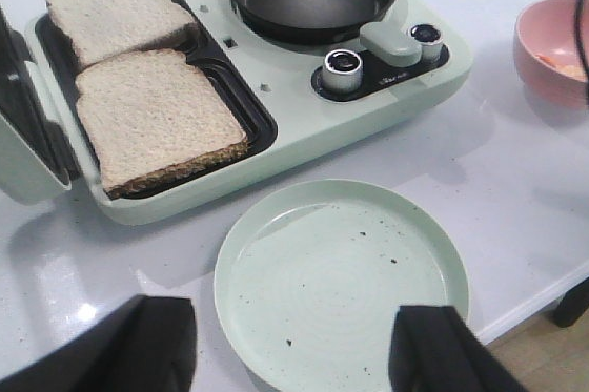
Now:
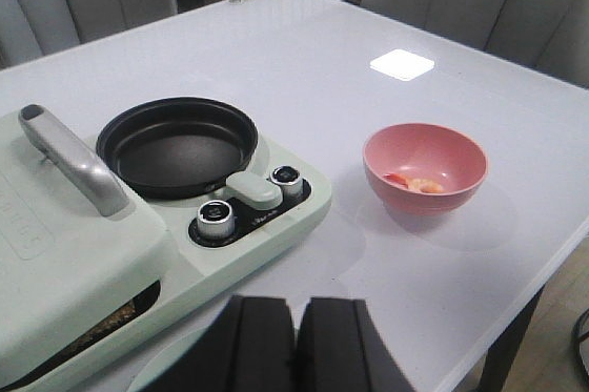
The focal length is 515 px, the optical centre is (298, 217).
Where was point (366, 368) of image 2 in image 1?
on the gripper
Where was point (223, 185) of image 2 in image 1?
[355, 35]
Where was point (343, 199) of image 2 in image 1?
[478, 76]
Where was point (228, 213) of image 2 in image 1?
[357, 66]
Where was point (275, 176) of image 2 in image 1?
[413, 33]
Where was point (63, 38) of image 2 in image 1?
out of view
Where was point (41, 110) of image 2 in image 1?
out of view
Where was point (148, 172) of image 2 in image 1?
[275, 13]
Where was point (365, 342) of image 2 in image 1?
on the gripper
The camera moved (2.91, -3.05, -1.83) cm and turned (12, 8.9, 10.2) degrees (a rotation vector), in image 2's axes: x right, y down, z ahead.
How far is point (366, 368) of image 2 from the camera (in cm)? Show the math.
In image 1: it moves with the camera, so can't triangulate
Depth by eye ≈ 8.8 cm
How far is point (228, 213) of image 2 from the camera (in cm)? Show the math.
In image 1: (357, 66)
Lens distortion: small
Corrected for the turn = (357, 66) rotated by (-12, -8.9, -10.2) degrees = (259, 177)
Disparity in y = 177 − 213 = -36 px
Pixels from centre = 177 − 217 = -40 px
Depth = (focal length × move down − pixels from centre × move ahead) ÷ disparity = (515 × (-3.05) − (-40) × (-1.83)) ÷ (-36) = (-1570.75 − 73.2) ÷ (-36) = -1643.95 ÷ (-36) = 45.7 cm
